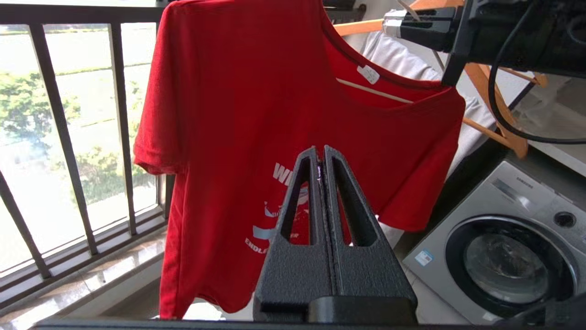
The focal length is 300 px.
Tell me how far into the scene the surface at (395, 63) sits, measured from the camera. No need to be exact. 66 cm
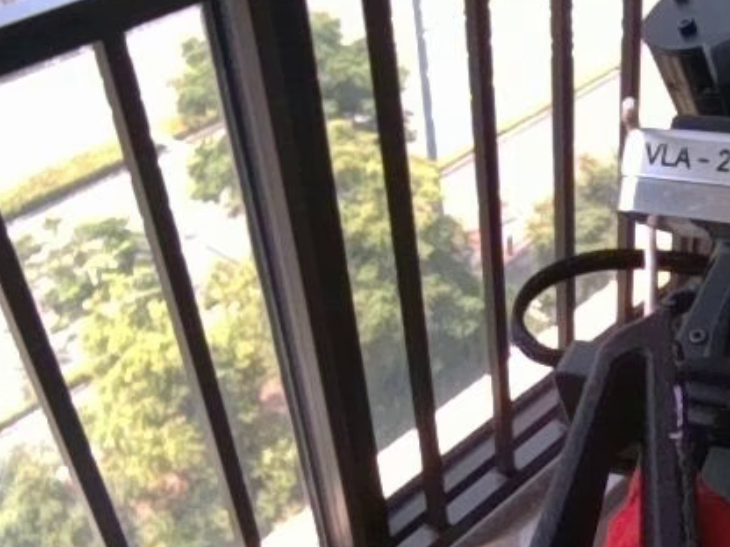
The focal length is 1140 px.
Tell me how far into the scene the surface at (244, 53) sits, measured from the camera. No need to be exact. 96 cm
